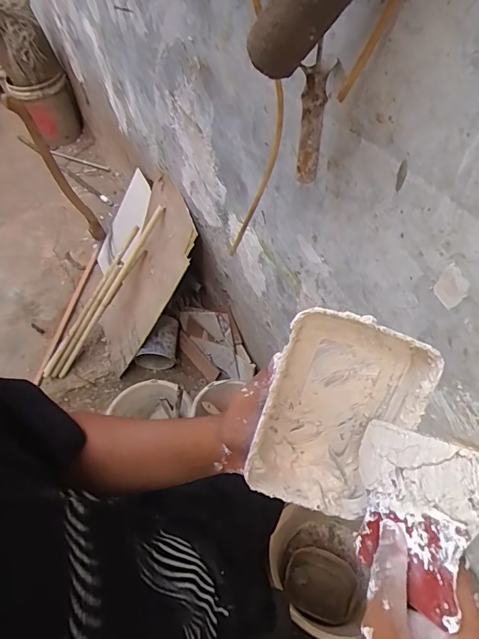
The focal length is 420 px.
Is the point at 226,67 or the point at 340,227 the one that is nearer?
the point at 340,227

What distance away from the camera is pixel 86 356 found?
180.7 centimetres

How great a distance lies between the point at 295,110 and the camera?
0.632 metres

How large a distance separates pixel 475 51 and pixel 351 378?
0.974ft

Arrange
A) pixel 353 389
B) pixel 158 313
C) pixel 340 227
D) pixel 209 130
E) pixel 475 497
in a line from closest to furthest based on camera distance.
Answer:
pixel 475 497, pixel 353 389, pixel 340 227, pixel 209 130, pixel 158 313

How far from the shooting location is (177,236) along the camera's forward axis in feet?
4.794

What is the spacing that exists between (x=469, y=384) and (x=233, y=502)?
0.369m

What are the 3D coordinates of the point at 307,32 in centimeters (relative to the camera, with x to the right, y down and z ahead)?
(6.8, -28.7, 42.1)

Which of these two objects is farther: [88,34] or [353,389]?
[88,34]

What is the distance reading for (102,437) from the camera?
0.430 metres

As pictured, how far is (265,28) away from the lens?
437 millimetres

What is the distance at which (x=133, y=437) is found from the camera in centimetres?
42.2

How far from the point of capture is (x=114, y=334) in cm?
177.1

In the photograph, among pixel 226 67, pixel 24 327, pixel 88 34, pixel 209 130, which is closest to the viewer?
pixel 226 67

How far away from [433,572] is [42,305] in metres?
2.030

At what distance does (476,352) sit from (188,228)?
1074 mm

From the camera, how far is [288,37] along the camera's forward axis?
430 mm

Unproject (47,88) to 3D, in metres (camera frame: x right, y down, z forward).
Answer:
(-1.110, -1.338, 2.440)

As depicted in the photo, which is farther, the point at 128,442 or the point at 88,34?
the point at 88,34

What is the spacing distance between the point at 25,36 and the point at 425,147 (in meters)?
2.443

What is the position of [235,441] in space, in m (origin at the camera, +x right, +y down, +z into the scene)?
(-0.003, 0.107, 0.369)

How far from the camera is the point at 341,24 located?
48.8 centimetres

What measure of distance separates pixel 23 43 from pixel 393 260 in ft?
7.971
